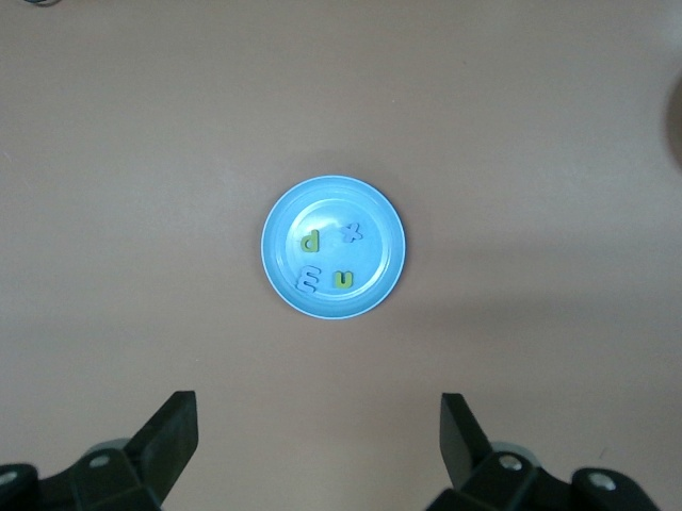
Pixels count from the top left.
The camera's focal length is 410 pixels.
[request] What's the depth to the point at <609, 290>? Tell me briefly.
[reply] 59.1 centimetres or so.
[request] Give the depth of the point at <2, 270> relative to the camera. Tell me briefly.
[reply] 62.0 centimetres, roughly.
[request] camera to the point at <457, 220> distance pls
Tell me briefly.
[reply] Estimated at 58.9 centimetres.
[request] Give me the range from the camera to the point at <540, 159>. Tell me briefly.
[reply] Estimated at 57.8 centimetres.
